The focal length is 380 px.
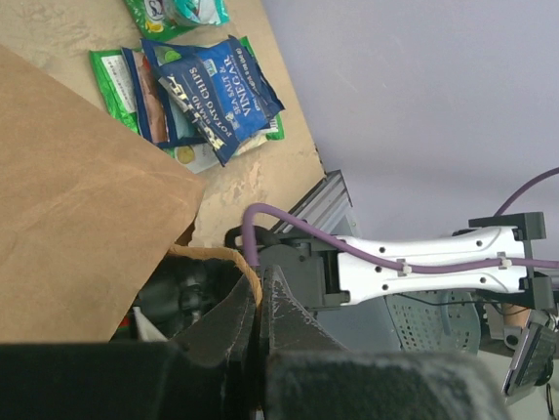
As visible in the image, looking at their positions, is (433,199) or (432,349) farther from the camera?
(432,349)

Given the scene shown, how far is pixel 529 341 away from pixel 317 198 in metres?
0.488

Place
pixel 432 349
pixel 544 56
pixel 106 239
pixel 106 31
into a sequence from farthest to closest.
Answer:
pixel 432 349, pixel 544 56, pixel 106 31, pixel 106 239

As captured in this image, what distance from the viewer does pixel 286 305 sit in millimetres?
102

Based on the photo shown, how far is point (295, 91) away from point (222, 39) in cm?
24.3

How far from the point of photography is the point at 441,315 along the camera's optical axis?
94.3 cm

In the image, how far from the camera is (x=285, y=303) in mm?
104

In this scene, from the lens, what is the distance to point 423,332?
39.80 inches

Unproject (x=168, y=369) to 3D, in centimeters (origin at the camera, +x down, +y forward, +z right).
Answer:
(1.6, 3.9, -1.1)

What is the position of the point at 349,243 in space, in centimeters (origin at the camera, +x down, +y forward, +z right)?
(3.0, 34.3, 6.4)

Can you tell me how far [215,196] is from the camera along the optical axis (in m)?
0.603

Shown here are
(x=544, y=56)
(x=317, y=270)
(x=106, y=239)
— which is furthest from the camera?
(x=544, y=56)

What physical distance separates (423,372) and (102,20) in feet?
1.867

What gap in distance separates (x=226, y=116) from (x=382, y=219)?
504 millimetres

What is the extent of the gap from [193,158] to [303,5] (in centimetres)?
42.0

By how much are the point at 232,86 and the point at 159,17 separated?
13.7 cm

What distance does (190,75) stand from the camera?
1.654 ft

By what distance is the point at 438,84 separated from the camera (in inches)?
27.47

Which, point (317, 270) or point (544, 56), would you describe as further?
point (544, 56)

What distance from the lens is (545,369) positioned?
87.7 centimetres

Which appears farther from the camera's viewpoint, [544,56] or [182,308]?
[544,56]

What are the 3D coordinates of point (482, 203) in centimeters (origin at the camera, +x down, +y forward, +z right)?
(-1.3, 76.4, 41.5)

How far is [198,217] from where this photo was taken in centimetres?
57.4
